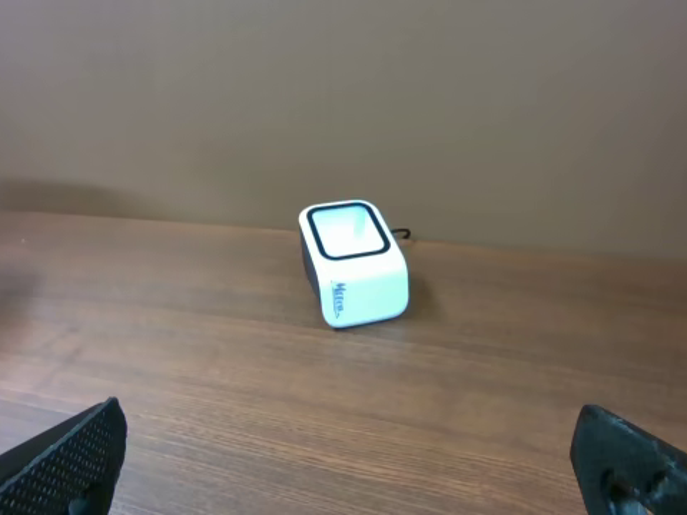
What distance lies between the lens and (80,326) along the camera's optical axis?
0.474 meters

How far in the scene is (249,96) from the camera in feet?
2.026

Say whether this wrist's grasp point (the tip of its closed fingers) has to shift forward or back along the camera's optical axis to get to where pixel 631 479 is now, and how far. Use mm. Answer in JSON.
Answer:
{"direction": "back", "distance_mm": 20}

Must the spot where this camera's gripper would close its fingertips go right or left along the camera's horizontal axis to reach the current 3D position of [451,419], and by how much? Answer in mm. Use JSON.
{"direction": "right", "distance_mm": 80}

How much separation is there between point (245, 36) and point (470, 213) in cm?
36.6

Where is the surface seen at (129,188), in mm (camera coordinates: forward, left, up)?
(737, 339, 110)

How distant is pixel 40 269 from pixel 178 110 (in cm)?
27.9

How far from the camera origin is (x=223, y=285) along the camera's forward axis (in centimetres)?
54.3

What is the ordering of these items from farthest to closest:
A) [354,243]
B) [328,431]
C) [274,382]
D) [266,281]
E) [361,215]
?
[266,281]
[361,215]
[354,243]
[274,382]
[328,431]

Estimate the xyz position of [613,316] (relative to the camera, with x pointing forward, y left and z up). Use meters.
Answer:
(0.457, -0.269, -0.059)

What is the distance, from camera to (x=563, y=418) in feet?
1.114

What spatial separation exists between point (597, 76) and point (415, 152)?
21.6 centimetres

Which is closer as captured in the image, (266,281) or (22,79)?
(266,281)

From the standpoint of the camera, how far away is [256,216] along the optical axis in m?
0.697

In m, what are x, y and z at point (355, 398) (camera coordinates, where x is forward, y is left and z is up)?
(0.367, -0.010, -0.112)

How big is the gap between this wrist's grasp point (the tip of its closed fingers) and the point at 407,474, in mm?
237

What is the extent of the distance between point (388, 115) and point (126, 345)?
39.5 centimetres

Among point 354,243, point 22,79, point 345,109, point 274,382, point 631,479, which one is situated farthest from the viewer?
point 22,79

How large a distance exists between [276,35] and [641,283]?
52.0cm

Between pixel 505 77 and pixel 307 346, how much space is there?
37.4 centimetres

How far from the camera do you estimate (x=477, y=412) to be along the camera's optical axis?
1.143ft

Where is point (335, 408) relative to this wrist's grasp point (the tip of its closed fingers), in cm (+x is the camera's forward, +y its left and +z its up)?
(26.3, 0.7, -8.2)

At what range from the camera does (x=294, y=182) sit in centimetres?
65.5

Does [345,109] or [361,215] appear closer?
[361,215]

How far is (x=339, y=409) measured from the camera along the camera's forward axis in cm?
35.6

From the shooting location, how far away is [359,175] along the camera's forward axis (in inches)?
24.60

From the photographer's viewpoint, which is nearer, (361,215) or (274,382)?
(274,382)
